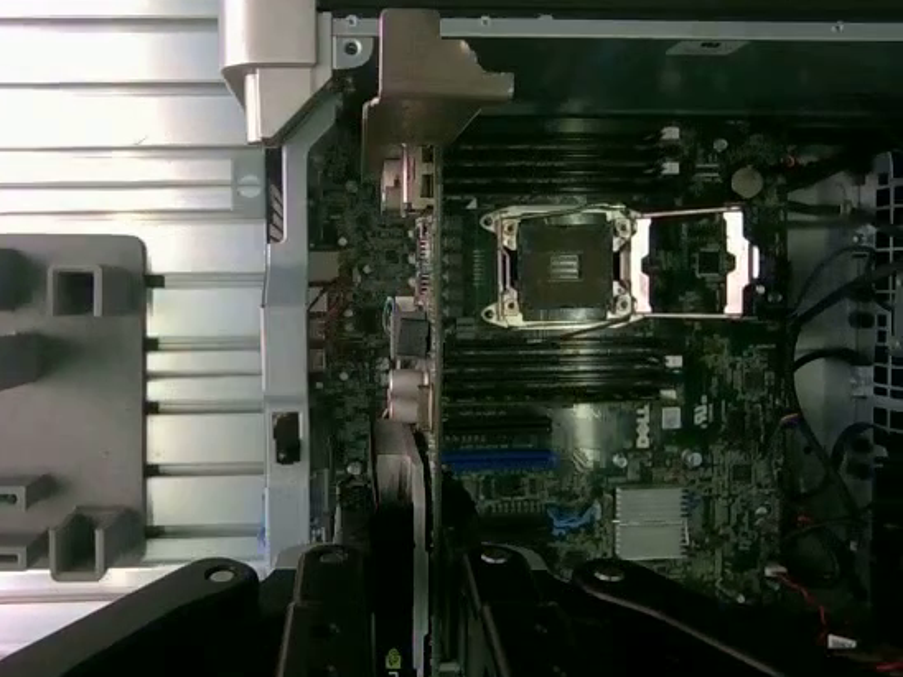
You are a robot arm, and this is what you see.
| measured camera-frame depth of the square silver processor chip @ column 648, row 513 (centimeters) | 39.5 |
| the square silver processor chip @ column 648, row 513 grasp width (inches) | 1.8 |
